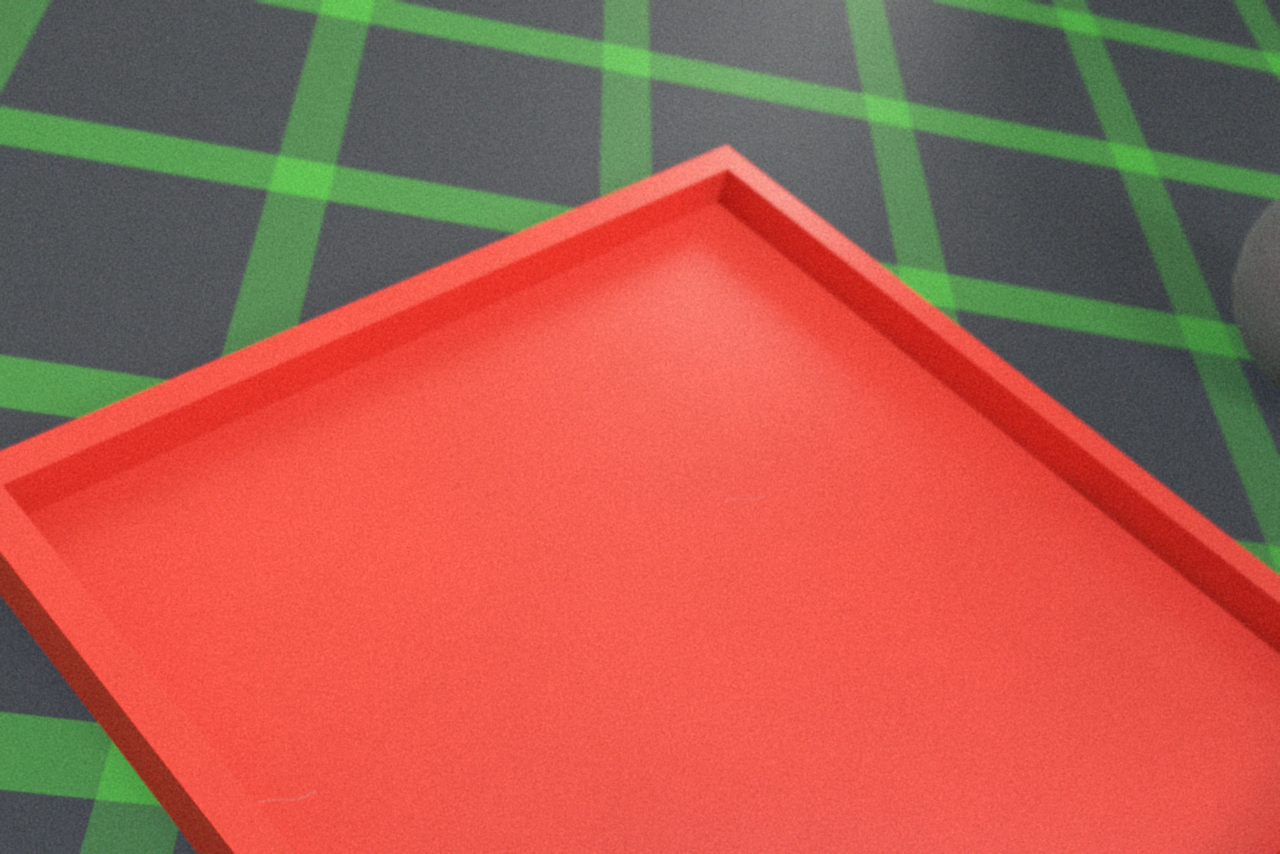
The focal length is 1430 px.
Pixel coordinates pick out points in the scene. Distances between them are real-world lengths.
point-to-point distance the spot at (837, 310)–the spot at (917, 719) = 0.076 m
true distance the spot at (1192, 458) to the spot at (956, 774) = 0.084 m
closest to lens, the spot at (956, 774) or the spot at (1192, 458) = the spot at (956, 774)
